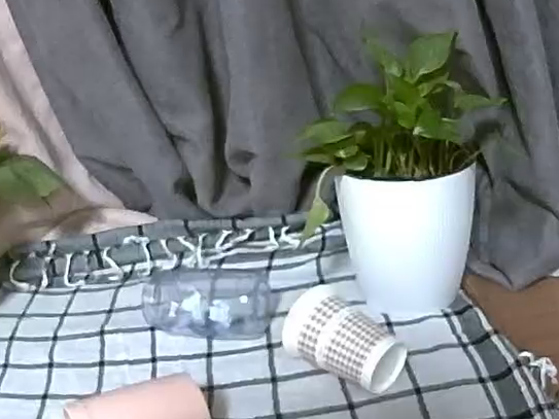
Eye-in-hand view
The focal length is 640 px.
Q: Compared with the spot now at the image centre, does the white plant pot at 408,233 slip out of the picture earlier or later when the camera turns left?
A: Earlier
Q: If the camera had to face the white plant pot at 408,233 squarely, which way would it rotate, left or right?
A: Right
